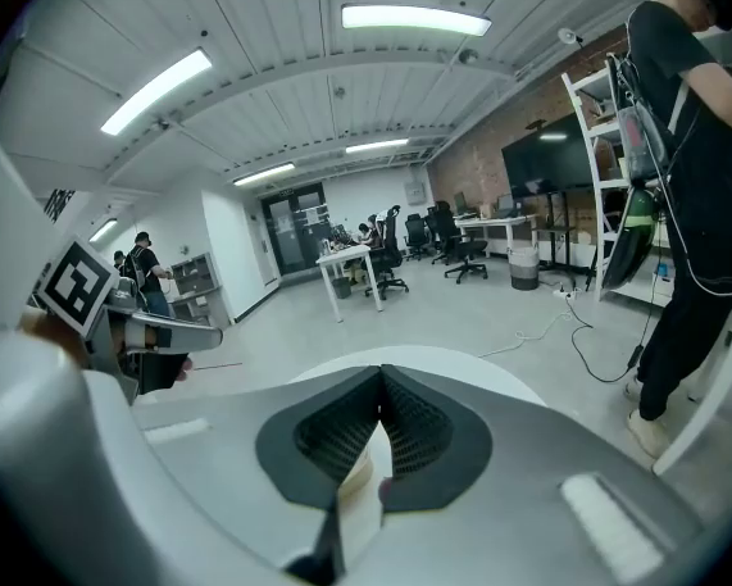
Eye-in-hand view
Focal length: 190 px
<question>What depth does the camera see the spot at pixel (515, 131) at?</question>
<answer>2.14m</answer>
<question>what is distance of the spot at pixel (281, 163) to the camera</question>
<answer>3.74m</answer>
<question>What distance separates the spot at pixel (235, 278) from the camera?</question>
<answer>3.87m</answer>
